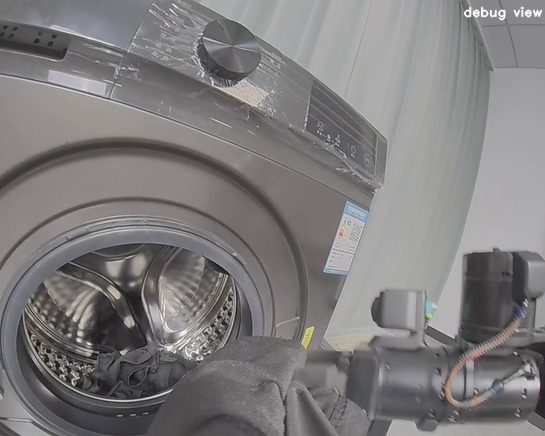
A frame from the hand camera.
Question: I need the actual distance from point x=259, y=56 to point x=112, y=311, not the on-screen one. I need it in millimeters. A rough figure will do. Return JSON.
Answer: {"value_mm": 564}

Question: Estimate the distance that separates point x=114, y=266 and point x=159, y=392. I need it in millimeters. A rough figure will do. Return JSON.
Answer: {"value_mm": 265}

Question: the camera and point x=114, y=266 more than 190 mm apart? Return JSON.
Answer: {"value": true}

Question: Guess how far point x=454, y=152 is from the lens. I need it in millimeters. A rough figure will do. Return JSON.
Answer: {"value_mm": 1556}

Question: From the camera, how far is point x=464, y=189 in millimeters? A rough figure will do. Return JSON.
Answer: {"value_mm": 1822}

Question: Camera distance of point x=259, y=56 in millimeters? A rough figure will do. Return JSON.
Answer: {"value_mm": 224}

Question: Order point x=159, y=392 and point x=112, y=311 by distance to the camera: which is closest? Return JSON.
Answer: {"value": "point x=159, y=392"}

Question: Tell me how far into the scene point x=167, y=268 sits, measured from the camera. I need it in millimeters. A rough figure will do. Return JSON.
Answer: {"value_mm": 527}

